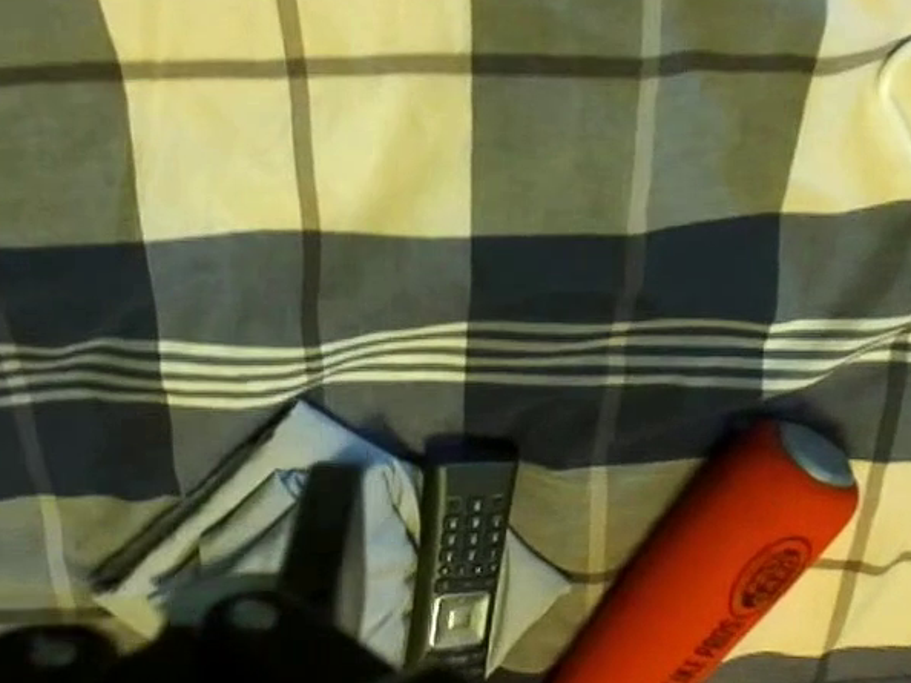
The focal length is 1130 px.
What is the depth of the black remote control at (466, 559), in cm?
64.4
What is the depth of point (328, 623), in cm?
11.5
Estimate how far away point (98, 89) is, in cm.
50.0
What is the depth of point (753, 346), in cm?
57.8
